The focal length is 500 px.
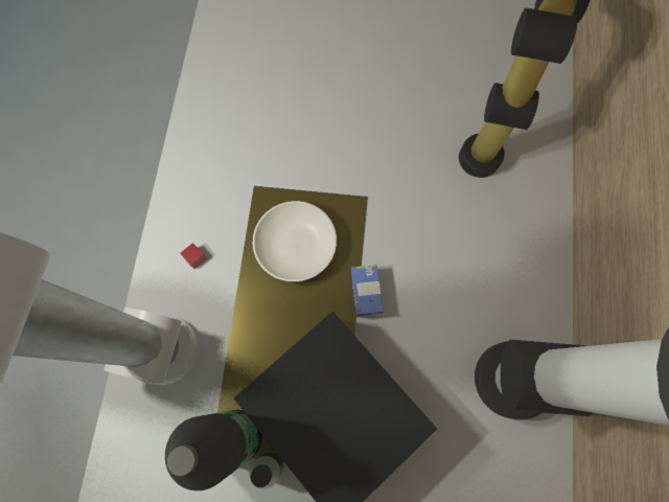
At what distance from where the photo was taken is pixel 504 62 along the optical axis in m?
1.047

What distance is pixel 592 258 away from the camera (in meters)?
0.856

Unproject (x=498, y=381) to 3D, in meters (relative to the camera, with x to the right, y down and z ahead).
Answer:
(0.269, 0.214, 0.828)

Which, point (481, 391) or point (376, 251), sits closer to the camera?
point (481, 391)

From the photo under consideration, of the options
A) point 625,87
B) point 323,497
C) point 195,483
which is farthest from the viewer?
point 625,87

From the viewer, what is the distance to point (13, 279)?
13.80 inches

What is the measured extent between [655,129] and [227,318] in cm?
73.8

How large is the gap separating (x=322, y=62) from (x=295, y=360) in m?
0.623

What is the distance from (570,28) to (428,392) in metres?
0.595

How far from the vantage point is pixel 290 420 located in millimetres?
770

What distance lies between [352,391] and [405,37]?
738 millimetres

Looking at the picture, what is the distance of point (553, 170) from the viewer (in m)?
0.980

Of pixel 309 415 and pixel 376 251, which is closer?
pixel 309 415

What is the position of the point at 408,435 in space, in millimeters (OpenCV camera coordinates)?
(112, 279, 763)

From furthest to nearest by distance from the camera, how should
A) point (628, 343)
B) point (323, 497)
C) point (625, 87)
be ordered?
point (625, 87), point (323, 497), point (628, 343)

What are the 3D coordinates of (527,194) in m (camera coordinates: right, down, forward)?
(0.371, -0.109, 0.968)

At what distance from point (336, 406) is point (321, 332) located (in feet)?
0.380

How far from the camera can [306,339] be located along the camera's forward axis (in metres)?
0.803

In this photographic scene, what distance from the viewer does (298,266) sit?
0.928m

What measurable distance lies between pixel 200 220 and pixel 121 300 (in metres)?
0.785

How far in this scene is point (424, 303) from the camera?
0.912 metres

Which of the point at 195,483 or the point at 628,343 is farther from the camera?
the point at 195,483

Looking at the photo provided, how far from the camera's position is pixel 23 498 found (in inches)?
56.61
